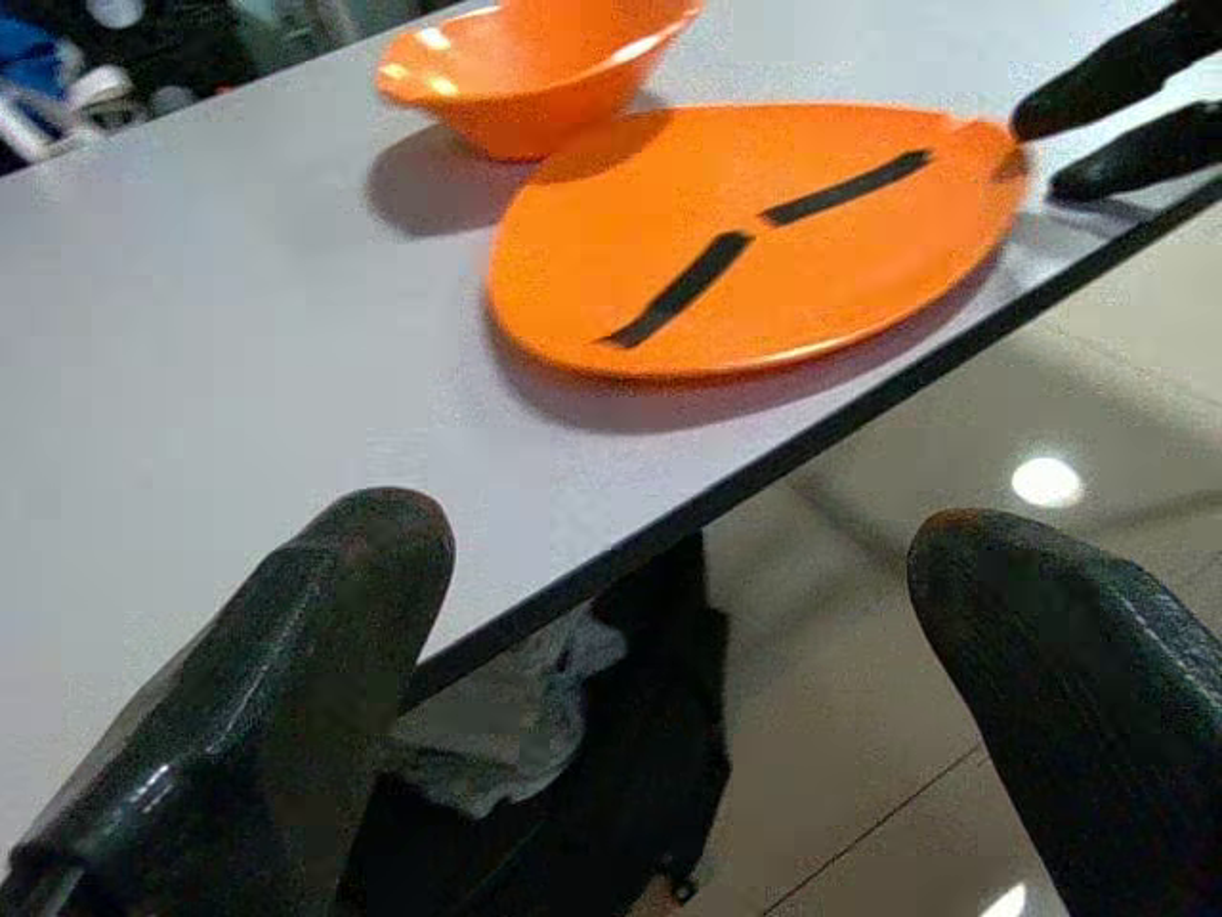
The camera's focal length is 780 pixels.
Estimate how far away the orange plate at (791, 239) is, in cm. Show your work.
True size ≈ 20.3 cm
Endpoints: (496, 248), (1003, 233)
Apparent size = √((1003 − 496)² + (248 − 233)²) = 507 px
Depth = focal length × true size / apparent size = 780 × 20.3 / 507 = 31.2 cm
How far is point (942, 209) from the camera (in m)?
0.30
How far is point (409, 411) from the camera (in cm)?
29.7
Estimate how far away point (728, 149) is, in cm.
37.9
